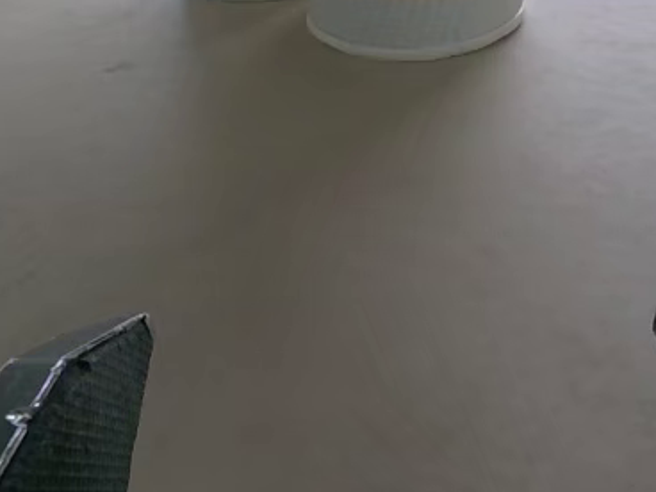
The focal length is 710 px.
Okay, the spot at pixel (38, 213) versus the spot at pixel (328, 54): which one's closer to the camera?
the spot at pixel (38, 213)

Okay, the spot at pixel (544, 152) versus the spot at pixel (557, 318): which one's closer to the camera?
the spot at pixel (557, 318)

Okay, the spot at pixel (373, 198) versus the spot at pixel (243, 389): which one's closer to the camera?
the spot at pixel (243, 389)

distance the spot at pixel (328, 54) and the spot at pixel (544, 152)
A rough figure will do.
about 89 millimeters

Depth of the spot at pixel (460, 480) from the viewer? A rough figure will do.
about 121 millimeters

